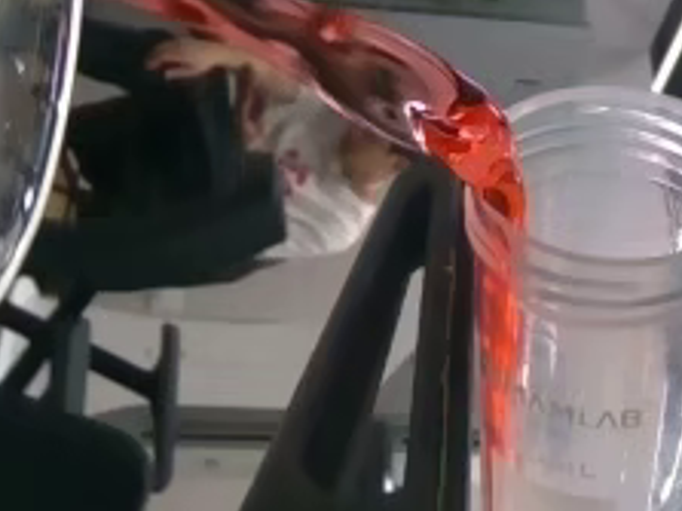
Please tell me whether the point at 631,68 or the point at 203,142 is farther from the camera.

For the point at 631,68 versus the point at 203,142, the deeper object is the point at 631,68.

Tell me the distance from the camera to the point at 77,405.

The distance between the lens and the point at 77,405 is 0.82 m.

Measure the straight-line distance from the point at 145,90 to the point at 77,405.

A straight line from the point at 145,90 to the point at 77,405 would be 1.54 m long.

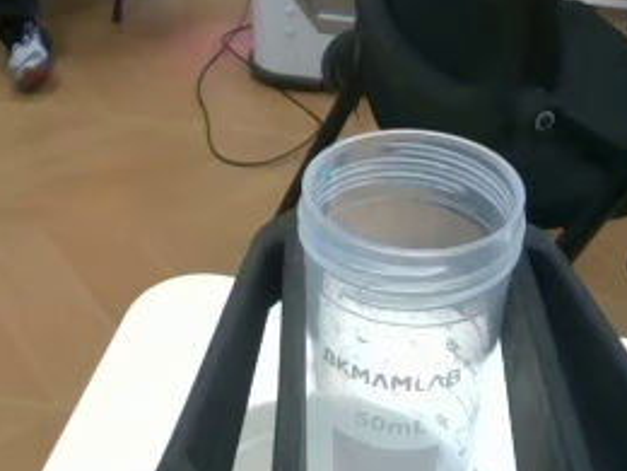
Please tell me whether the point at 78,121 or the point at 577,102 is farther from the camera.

For the point at 78,121 versus the point at 577,102, the deeper object is the point at 78,121.

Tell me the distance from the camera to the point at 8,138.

The distance between the lens and the point at 8,138 is 1.67 m.

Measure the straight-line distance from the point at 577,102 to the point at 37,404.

A straight line from the point at 577,102 to the point at 37,404 would be 0.85 m long.

